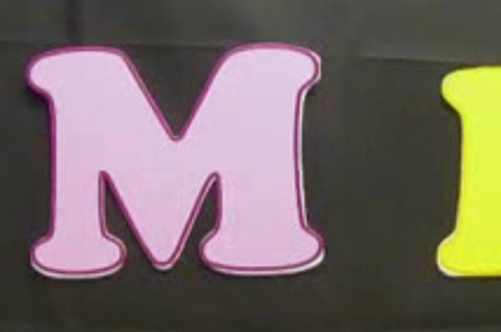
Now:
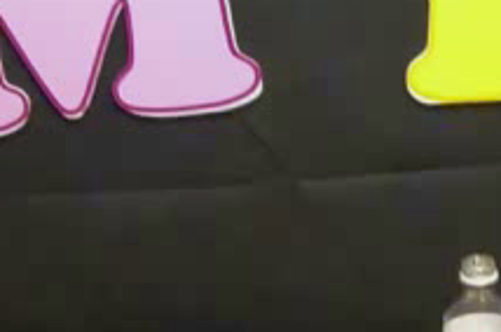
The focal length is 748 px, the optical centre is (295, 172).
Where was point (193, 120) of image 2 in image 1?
[264, 279]
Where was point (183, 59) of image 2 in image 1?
[262, 229]
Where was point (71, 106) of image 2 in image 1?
[162, 258]
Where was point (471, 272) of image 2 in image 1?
out of view
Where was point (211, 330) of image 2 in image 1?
out of view
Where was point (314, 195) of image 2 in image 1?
out of view
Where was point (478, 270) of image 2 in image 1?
out of view
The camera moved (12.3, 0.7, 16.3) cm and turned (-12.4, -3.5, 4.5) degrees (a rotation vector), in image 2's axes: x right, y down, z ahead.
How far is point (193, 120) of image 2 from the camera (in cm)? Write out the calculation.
In image 1: (264, 279)
Lens distortion: too large to triangulate
Depth: about 75.0 cm
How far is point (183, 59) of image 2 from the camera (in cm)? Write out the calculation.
In image 1: (262, 229)
Lens distortion: too large to triangulate
Depth: about 73.7 cm
